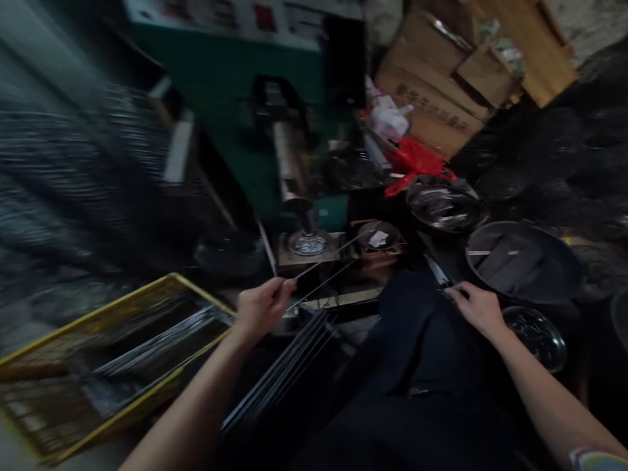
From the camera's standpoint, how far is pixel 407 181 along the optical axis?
2.653 feet

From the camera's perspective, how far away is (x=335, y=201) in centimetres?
86.0

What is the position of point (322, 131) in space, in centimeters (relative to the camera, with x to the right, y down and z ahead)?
(2.4, -34.7, 54.1)

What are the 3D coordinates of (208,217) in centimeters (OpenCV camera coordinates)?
(-37.3, -9.3, 96.0)

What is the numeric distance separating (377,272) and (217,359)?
81.7cm

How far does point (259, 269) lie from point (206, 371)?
800 millimetres

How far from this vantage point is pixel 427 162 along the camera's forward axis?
789 millimetres

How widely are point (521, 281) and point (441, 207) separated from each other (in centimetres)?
49.2

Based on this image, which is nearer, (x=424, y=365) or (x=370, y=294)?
(x=424, y=365)

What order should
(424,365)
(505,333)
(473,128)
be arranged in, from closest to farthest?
(505,333)
(424,365)
(473,128)

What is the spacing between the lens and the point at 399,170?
0.827 meters

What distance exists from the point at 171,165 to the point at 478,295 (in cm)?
63.0

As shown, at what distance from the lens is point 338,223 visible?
96.0cm

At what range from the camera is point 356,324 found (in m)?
0.921

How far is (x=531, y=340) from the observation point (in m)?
0.445

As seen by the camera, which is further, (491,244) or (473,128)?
(473,128)

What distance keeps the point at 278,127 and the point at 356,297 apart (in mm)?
848

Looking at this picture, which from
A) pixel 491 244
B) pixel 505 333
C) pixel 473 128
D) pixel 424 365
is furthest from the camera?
pixel 473 128

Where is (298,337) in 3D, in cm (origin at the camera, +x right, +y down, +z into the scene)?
(-3.0, 29.9, 49.4)

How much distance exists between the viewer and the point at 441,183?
3.042ft

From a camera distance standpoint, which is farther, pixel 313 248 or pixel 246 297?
pixel 313 248

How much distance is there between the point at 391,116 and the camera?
57.6 cm

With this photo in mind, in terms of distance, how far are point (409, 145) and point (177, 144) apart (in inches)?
30.17
